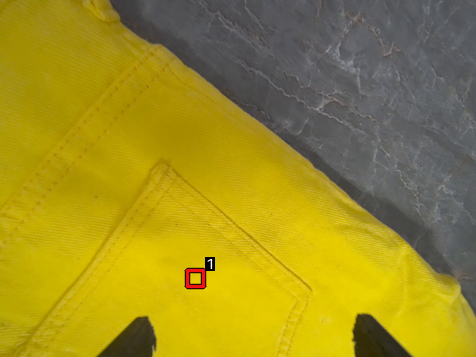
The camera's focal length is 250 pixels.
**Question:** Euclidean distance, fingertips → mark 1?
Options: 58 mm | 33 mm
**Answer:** 58 mm

